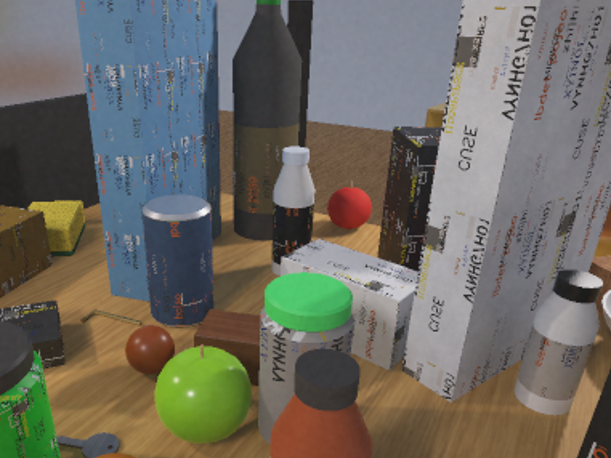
Now find how far the can at x=178, y=260 is from the box at x=530, y=148.
1. 66.0 centimeters
2. 30.3 centimeters
3. 143.5 centimeters

2.

depth of the can at x=178, y=260
1. 24.9 centimeters
2. 49.4 centimeters
3. 97.9 centimeters

2.

Tell me which of the ball at x=149, y=349 and the spot at pixel x=8, y=421 is more distant from the lens.
1. the ball at x=149, y=349
2. the spot at pixel x=8, y=421

1.

Work out how far the spot at pixel x=276, y=31 is from the ball at x=149, y=349.
1. 85.3 centimeters
2. 42.0 centimeters
3. 20.7 centimeters

2.

Looking from the camera, how much further away is the spot at pixel x=52, y=351 than the box at x=530, y=148?
1. 9.6 centimeters
2. 5.9 centimeters
3. 3.7 centimeters

2.

